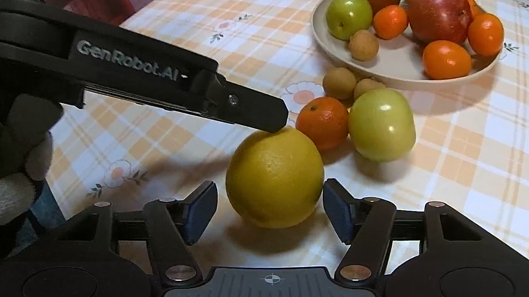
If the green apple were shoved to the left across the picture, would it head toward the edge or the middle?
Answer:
the middle
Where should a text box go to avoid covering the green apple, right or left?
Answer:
left
